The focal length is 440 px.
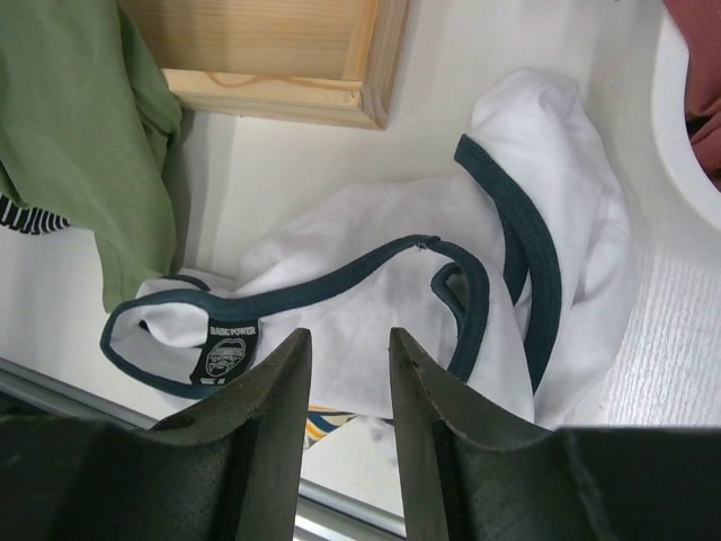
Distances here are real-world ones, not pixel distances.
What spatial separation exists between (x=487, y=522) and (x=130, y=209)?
1.187 feet

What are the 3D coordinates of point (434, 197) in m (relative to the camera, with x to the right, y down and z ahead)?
(0.048, -0.049, 0.286)

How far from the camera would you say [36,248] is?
47.7 centimetres

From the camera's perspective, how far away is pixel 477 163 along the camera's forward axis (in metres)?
0.258

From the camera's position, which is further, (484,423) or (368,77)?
(368,77)

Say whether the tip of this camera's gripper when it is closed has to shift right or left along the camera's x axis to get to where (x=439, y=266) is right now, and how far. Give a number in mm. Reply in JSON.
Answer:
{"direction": "right", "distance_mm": 47}

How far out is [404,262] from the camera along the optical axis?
24.8cm

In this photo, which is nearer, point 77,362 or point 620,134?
point 620,134

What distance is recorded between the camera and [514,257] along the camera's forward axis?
0.840ft

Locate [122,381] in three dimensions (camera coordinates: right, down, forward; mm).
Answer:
(-233, 105, 427)

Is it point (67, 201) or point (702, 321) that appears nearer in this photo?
point (702, 321)

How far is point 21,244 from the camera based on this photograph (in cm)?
48.7

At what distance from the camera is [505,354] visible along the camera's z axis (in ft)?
0.759

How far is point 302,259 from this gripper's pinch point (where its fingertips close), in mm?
115

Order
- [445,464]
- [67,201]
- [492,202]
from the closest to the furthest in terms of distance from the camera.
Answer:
1. [445,464]
2. [492,202]
3. [67,201]

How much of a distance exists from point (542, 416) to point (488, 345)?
0.061m

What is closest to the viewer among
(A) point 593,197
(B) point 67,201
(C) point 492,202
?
(A) point 593,197

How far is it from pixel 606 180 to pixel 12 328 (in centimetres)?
59.9

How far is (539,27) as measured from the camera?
280 mm

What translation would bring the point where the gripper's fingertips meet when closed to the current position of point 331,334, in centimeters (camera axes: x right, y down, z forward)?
(-1.3, 1.5, 10.8)

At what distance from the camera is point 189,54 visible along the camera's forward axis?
0.385 meters

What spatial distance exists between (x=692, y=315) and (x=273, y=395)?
26.3 centimetres

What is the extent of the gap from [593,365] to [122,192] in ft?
1.152

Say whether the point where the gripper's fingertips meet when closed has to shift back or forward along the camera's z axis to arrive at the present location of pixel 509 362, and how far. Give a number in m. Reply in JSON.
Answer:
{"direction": "forward", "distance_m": 0.083}

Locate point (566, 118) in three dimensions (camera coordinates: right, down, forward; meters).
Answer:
(0.115, -0.087, 0.245)

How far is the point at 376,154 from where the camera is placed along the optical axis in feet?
1.063

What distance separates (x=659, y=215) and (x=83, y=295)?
501 mm
